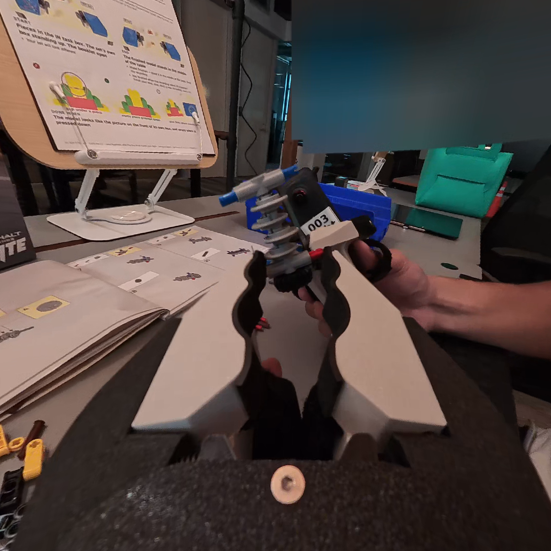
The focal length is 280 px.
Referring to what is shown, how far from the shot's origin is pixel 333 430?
19.8 cm

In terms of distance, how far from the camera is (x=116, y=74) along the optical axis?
1.546 feet

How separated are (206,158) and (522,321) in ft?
1.93

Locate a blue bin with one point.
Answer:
(356,205)

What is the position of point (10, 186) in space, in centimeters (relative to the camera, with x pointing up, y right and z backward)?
(10.6, -31.7, -36.6)

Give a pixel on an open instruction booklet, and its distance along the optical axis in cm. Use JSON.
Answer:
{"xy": [103, 299], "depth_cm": 31.5}

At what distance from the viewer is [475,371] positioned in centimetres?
26.0

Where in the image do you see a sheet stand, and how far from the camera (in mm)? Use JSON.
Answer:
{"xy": [103, 64], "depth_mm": 459}

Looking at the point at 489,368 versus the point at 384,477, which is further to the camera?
the point at 489,368

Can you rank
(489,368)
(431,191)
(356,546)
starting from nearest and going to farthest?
(356,546) < (489,368) < (431,191)

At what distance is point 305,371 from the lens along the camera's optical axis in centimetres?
26.8

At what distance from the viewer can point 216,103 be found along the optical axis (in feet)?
15.57

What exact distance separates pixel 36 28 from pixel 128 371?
539 mm

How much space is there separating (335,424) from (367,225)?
0.16 meters

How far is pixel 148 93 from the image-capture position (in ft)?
1.67

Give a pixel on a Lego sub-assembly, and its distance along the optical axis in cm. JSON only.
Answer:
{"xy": [276, 223], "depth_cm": 14.1}

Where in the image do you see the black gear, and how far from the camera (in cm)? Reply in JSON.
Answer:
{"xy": [293, 277], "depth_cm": 14.9}

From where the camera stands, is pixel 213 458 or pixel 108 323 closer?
pixel 213 458

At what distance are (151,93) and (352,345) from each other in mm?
595

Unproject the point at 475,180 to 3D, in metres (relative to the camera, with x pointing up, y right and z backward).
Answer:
(0.390, 0.830, -1.126)

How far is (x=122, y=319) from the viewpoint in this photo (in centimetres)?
27.7

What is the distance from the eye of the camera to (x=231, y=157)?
3.010 ft
